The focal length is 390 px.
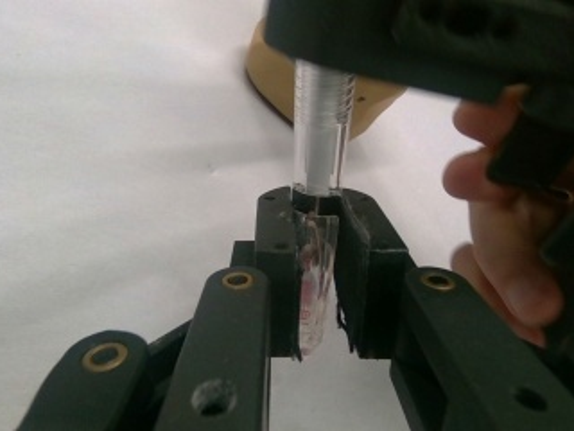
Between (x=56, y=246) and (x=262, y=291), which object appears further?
(x=56, y=246)

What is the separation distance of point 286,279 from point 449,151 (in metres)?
0.321

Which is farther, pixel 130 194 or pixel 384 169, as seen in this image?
pixel 384 169

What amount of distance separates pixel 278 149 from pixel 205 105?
0.144 ft

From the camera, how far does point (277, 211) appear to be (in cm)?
9.4

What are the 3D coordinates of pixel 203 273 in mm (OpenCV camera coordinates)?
(-31, 22, 143)

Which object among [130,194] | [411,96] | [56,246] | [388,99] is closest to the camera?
[56,246]

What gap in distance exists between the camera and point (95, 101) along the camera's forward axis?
14.9 centimetres

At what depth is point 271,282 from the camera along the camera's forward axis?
7.7 centimetres

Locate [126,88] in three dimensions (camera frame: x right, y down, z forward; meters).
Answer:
(-0.068, -0.054, 0.162)

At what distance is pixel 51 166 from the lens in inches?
4.99

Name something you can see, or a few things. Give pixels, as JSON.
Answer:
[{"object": "clear pen cap", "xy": [316, 284]}]

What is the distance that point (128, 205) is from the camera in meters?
0.138

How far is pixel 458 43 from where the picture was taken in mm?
58

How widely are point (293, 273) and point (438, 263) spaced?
19.8 centimetres

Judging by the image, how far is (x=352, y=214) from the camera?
0.295 ft

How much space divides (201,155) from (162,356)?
0.119m

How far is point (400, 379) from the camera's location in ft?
0.246
